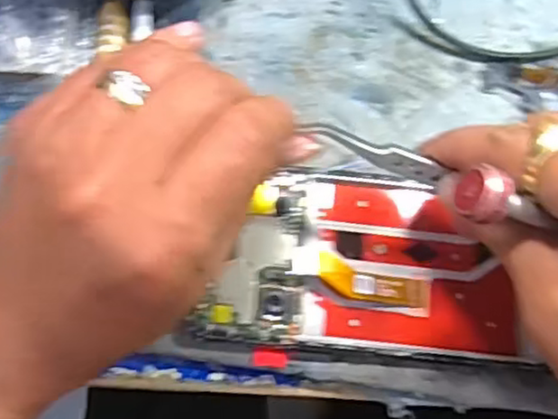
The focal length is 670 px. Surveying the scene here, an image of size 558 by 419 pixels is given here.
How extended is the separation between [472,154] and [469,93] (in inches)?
3.68

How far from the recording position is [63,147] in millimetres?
187

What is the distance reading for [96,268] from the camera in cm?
18.2

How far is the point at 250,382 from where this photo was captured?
28.3 cm

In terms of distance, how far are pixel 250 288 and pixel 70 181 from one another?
0.109 m

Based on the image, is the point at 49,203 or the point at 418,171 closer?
the point at 49,203

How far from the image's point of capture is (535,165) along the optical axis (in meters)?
0.209

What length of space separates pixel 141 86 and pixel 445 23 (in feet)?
0.562

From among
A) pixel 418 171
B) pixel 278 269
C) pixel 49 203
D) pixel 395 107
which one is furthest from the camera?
pixel 395 107

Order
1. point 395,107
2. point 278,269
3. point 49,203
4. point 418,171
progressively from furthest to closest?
1. point 395,107
2. point 278,269
3. point 418,171
4. point 49,203

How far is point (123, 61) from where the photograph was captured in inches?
7.94

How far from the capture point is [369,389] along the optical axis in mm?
282

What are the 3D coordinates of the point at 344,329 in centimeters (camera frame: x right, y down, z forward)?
(2.6, 4.8, 27.8)

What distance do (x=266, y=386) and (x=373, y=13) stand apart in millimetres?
172

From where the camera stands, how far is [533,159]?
20.9cm

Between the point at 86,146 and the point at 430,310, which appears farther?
the point at 430,310

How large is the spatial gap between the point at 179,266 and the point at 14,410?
0.084 meters

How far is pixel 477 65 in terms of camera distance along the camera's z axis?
0.310 meters

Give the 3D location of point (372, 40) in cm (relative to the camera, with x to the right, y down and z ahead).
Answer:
(4.3, -7.7, 30.7)

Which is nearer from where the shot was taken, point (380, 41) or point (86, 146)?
point (86, 146)

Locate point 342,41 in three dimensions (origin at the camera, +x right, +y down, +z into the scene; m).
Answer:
(0.029, -0.076, 0.306)

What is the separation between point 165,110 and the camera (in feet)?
0.633

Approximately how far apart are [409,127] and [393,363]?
102mm
